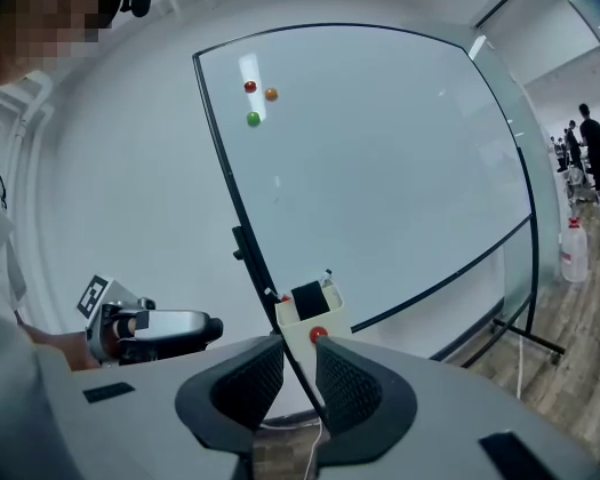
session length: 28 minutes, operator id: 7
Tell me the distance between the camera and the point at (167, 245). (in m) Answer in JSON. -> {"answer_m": 0.360}
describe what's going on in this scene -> a gripper is facing a whiteboard on a dark-framed stand, with a small cream-coloured holder at its lower corner and a few coloured round magnets on it. another gripper-like device with a black and white marker is off to the left. on the right there's a wood-look floor, a clear plastic bottle and some people in the background.
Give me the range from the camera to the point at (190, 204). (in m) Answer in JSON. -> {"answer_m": 0.354}
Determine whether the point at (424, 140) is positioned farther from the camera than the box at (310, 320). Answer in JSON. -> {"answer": true}
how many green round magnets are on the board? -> just one
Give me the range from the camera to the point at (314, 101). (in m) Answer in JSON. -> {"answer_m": 0.356}
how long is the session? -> the session is 28 minutes long.
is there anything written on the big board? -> no, it's blank
